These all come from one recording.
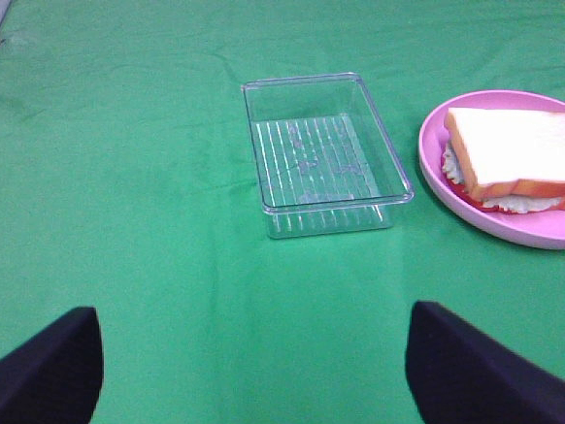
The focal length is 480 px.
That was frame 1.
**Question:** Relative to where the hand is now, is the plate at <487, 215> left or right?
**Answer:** right

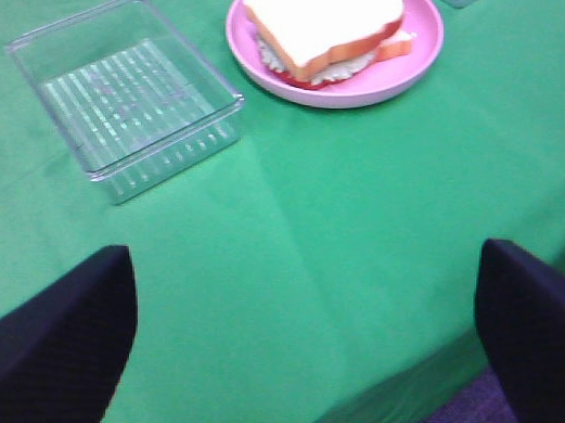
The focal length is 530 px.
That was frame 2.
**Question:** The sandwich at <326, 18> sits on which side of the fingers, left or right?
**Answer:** right

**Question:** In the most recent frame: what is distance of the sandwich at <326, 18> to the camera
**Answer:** 49.8 centimeters

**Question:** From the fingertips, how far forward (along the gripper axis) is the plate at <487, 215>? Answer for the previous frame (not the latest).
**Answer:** 31.8 centimeters

